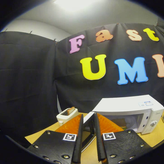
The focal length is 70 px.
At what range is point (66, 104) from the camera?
1027 millimetres

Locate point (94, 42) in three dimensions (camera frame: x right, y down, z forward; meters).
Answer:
(0.141, -0.589, 0.837)

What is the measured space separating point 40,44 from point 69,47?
1.553 ft

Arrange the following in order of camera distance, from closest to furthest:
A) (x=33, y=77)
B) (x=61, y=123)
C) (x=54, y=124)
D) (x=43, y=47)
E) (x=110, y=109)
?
(x=110, y=109)
(x=61, y=123)
(x=54, y=124)
(x=33, y=77)
(x=43, y=47)

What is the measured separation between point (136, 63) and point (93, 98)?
66.5cm

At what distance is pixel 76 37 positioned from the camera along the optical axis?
974mm

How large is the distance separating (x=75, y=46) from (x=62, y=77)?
21.74 inches

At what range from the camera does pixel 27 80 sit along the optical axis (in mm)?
715

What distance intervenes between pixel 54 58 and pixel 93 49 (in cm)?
65.7

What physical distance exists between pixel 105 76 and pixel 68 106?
695 millimetres

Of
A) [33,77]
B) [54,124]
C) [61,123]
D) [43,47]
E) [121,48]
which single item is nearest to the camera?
[61,123]

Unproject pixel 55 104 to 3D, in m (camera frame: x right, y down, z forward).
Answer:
(-0.406, 0.376, 1.029)

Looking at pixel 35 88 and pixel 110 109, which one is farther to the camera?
pixel 35 88

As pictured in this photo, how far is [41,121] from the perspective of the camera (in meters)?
0.740

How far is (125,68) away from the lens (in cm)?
66.1

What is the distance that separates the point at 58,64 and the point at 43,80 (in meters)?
0.361

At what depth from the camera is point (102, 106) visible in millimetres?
420

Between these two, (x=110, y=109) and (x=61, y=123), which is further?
(x=61, y=123)

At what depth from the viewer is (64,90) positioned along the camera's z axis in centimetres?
103.0

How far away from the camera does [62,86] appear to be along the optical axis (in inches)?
41.42

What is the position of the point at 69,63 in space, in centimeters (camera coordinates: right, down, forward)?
(-17.9, -29.3, 100.6)

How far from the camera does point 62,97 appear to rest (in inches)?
41.10
